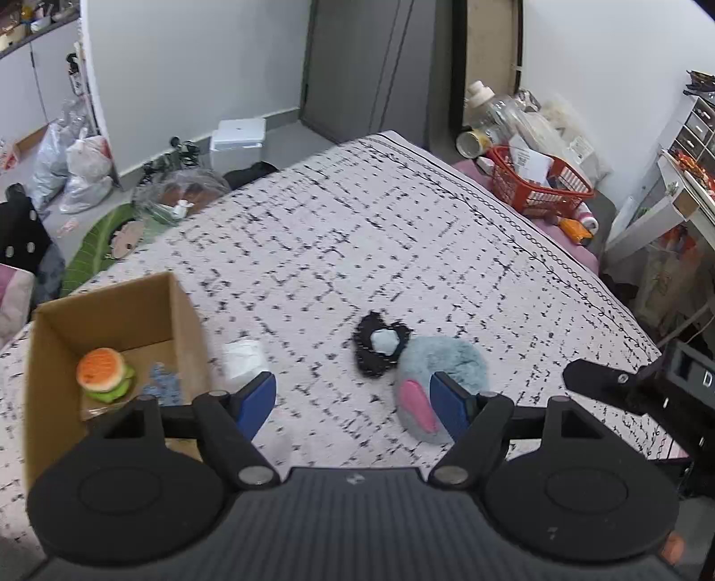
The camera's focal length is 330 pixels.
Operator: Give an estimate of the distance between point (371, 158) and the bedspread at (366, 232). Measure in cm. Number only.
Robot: 17.1
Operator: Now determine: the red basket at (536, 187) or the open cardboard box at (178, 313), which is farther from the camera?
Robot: red basket
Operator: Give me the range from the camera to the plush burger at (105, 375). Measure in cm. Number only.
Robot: 22.8
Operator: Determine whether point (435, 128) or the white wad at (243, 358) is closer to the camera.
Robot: white wad at (243, 358)
